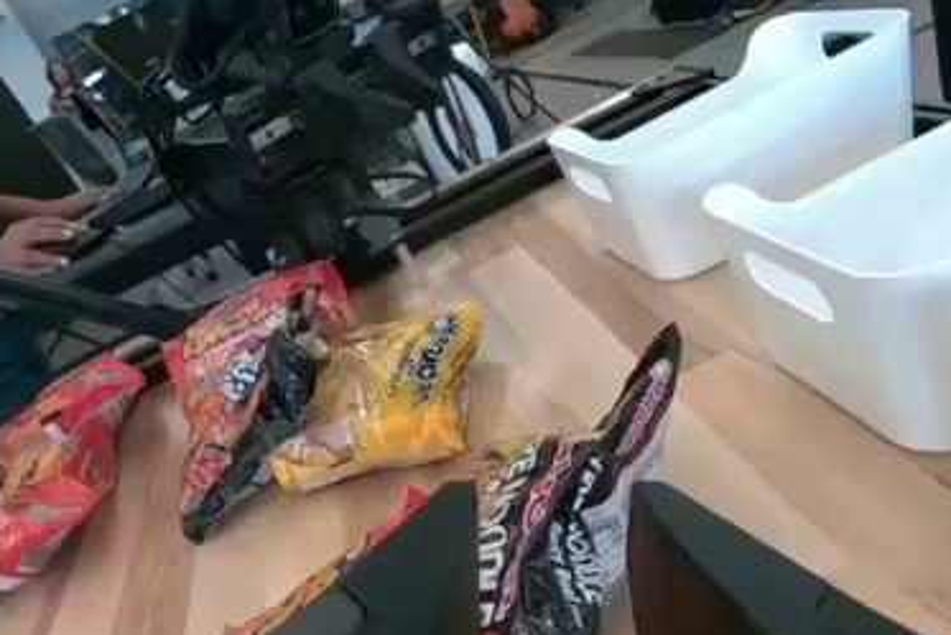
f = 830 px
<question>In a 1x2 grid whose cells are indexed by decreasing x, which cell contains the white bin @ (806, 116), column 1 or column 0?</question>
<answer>column 0</answer>
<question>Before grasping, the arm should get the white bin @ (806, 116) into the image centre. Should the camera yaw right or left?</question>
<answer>right</answer>
